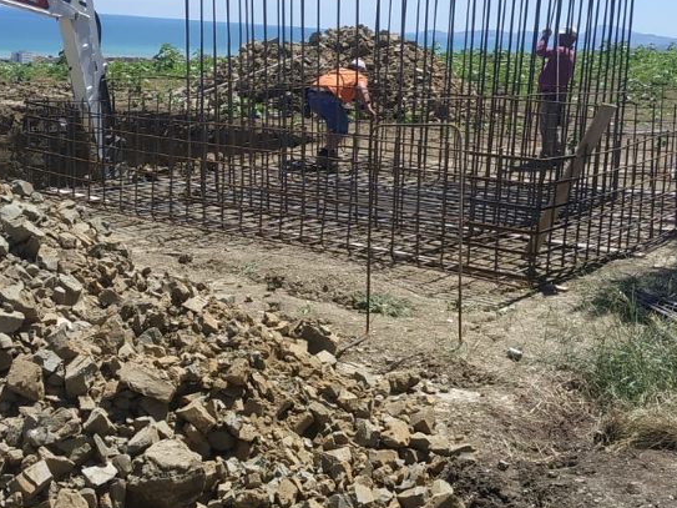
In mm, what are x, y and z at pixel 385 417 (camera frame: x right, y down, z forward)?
(216, 750, 5067)

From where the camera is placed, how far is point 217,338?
5108 mm

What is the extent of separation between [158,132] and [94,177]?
61.2 inches

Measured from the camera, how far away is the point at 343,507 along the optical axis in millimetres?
4346

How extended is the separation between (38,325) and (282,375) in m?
1.15

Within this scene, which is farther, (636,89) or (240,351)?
(636,89)

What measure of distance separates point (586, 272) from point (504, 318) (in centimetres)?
131

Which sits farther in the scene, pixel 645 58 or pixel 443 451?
pixel 645 58

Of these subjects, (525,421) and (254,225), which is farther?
(254,225)

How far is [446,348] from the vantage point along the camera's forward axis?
6342mm

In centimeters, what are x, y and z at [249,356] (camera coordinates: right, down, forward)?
(-41, 47, 504)

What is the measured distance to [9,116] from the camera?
44.0 ft

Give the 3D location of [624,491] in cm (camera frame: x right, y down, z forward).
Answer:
(122, 101, 475)

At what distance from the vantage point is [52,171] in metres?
11.0

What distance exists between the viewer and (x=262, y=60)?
58.5ft

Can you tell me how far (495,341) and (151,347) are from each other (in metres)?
2.44

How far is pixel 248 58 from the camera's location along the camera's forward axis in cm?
1822

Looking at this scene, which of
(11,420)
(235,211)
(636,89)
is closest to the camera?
(11,420)

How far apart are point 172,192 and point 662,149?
6.43m

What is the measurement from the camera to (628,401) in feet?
18.6

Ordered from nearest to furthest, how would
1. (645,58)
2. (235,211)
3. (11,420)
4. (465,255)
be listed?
(11,420), (465,255), (235,211), (645,58)

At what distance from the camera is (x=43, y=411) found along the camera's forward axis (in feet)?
14.1

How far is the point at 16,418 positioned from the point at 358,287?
3527 millimetres
